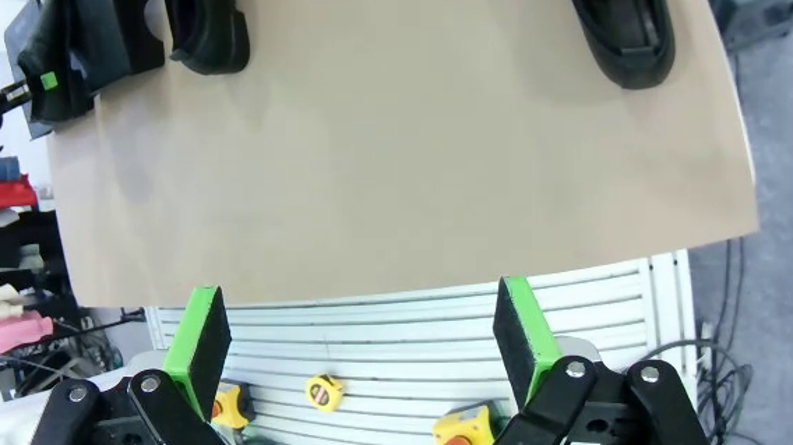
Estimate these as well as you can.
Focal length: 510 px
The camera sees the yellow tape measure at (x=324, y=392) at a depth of 29 inches.
